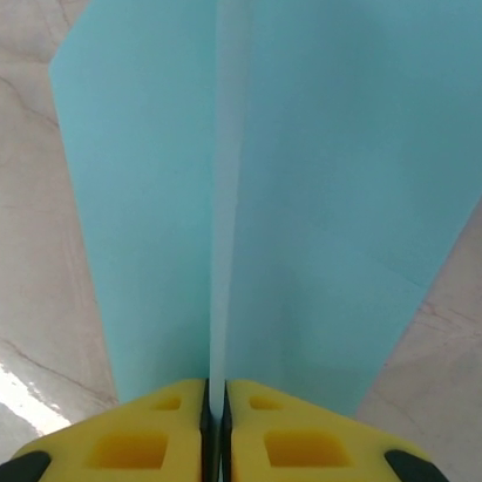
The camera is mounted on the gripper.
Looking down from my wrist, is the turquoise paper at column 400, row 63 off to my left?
No.
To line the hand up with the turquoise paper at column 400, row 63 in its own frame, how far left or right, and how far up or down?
Right: 1.6 inches / up: 2.4 inches.
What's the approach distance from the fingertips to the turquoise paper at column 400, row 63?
1.5 inches.
